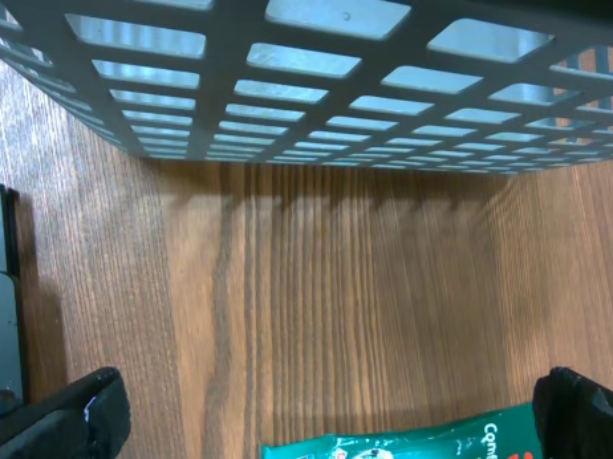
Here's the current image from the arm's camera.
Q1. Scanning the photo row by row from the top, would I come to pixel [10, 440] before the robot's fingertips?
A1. No.

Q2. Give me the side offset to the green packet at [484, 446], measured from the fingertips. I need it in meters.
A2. Right by 0.120 m.

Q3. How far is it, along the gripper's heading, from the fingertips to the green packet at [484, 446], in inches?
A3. 6.5 in.

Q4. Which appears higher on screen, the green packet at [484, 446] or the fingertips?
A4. The fingertips.

